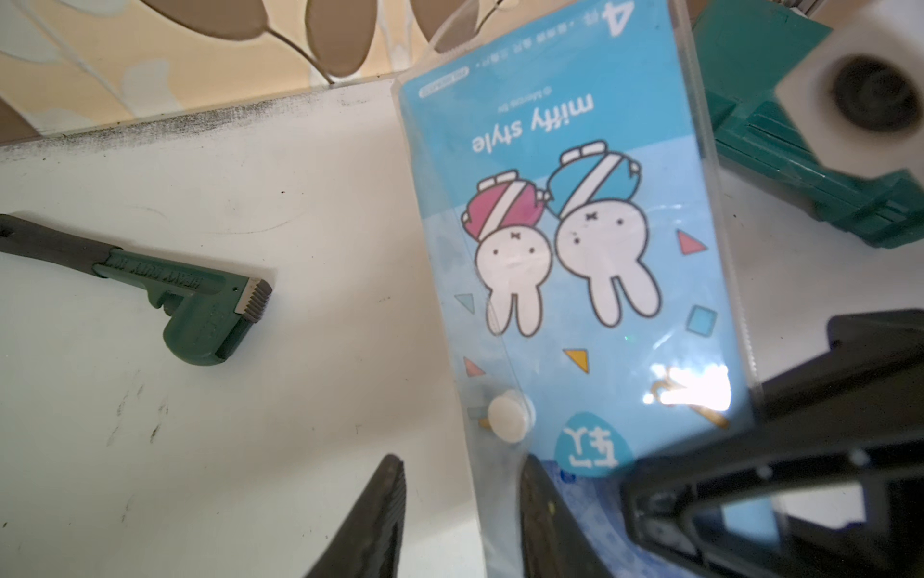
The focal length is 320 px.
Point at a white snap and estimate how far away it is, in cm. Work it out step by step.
Position in the image: (506, 416)
Endpoints: (494, 433), (528, 397)
Size in the image = sqrt((528 - 494)**2 + (433 - 397)**2) = 50 px
Actual size ~ 1.5 cm
Depth = focal length * actual size / size in the image = 320 * 1.5 / 50 = 9.6 cm
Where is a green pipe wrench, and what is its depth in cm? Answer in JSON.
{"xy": [200, 309], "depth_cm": 21.5}
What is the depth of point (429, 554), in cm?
18.9
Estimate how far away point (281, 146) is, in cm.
30.2
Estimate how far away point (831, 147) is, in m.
0.086
